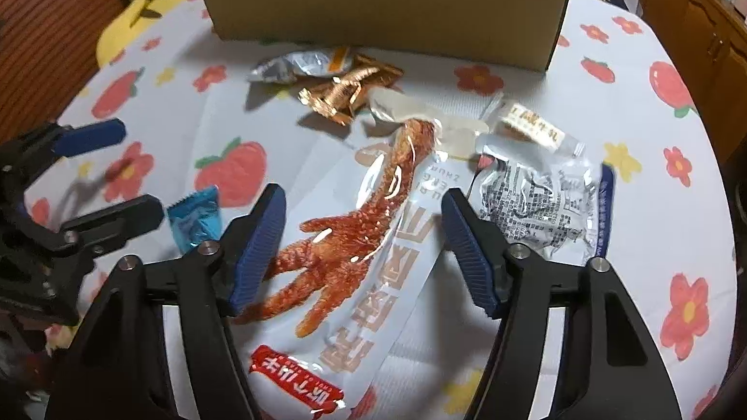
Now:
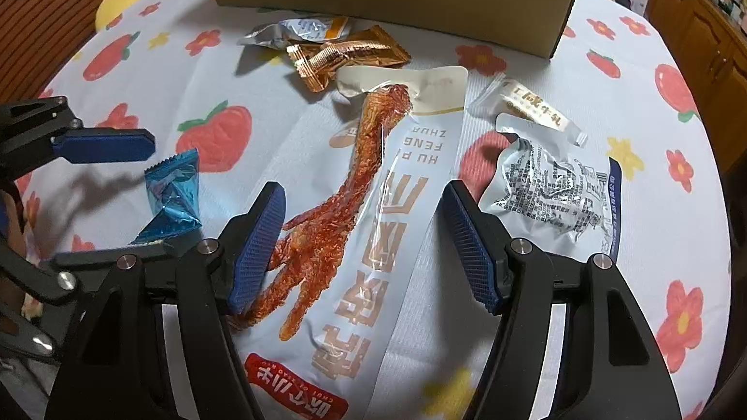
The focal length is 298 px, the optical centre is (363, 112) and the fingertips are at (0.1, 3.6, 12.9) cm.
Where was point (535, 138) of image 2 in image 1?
[518, 157]
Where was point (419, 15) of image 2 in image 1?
[418, 40]
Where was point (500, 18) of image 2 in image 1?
[495, 38]
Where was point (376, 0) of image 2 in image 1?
[374, 28]
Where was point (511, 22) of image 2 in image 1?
[505, 41]
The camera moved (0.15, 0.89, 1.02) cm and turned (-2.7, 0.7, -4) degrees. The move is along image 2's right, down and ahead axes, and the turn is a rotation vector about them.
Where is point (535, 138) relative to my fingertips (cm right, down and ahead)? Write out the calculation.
In image 1: (518, 157)
Lens distortion: too large to triangulate
Depth by eye ≈ 12.0 cm
Right of the camera ≈ 7.9 cm
Down from the camera ≈ 1.2 cm
Offset = (right, down, depth) − fingertips = (7.9, 1.2, 12.0) − (0.1, 3.6, 12.9) = (7.8, -2.4, -0.9) cm
Between the fingers? no
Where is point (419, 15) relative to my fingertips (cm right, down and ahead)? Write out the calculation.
In image 1: (418, 40)
Lens distortion: too large to triangulate
Depth by eye ≈ 19.9 cm
Right of the camera ≈ 3.9 cm
Down from the camera ≈ -6.9 cm
Offset = (right, down, depth) − fingertips = (3.9, -6.9, 19.9) − (0.1, 3.6, 12.9) = (3.8, -10.5, 7.0) cm
Between the fingers? no
